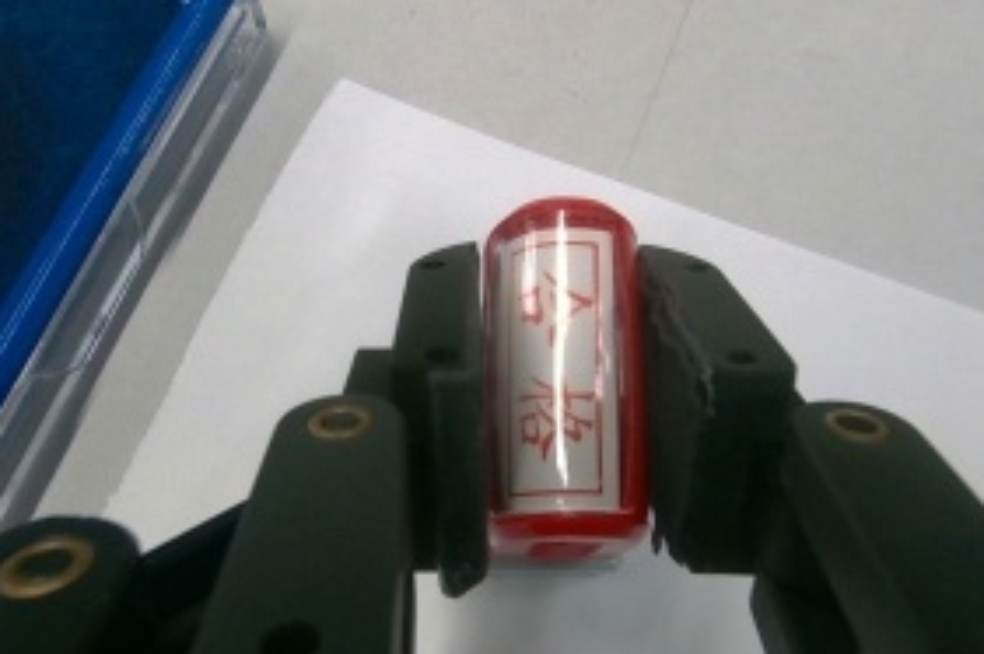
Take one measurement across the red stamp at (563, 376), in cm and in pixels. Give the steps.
Physical size ≈ 5.1 cm
Endpoints: (557, 197), (571, 557)
Size in the image = √((571 − 557)² + (557 − 197)²) = 360 px
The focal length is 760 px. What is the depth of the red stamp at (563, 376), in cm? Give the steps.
Depth = focal length × physical size ÷ size in the image = 760 × 5.1 ÷ 360 = 10.8 cm
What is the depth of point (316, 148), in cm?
15.1
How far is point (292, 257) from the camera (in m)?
0.145
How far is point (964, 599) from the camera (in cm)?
5.7
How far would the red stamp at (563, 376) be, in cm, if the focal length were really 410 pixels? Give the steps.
Depth = focal length × physical size ÷ size in the image = 410 × 5.1 ÷ 360 = 5.8 cm
